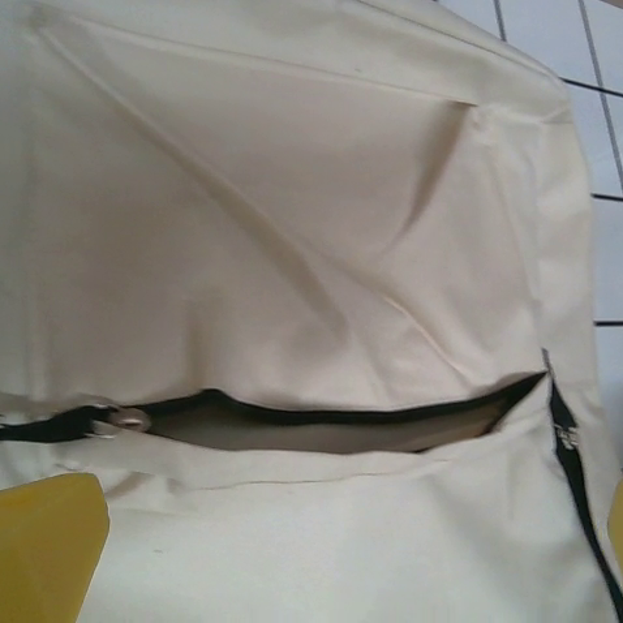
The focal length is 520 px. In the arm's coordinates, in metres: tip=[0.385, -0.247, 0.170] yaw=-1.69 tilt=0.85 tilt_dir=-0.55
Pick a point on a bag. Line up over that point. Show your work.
Bag: at (283, 228)
Spot straight below the gripper: (240, 486)
Offset right in the picture ≈ 0.011 m
Offset up in the picture ≈ 0.098 m
Picture right, in the arm's axes = (cos(yaw), sin(yaw)) = (cos(-1.69), sin(-1.69)) = (-0.119, -0.993)
Picture up, in the arm's axes = (-sin(yaw), cos(yaw)) = (0.993, -0.119)
Move = offset right * picture right + offset up * picture up = 0.011 * (-0.119, -0.993) + 0.098 * (0.993, -0.119) = (0.096, -0.023) m
Goal = tip + move = (0.385, -0.247) + (0.096, -0.023) = (0.481, -0.270) m
Distance to move = sqrt(0.096^2 + (-0.023)^2) = 0.099 m
Lined up before the move (within 0.02 m)? 0.099 >= 0.02, so no
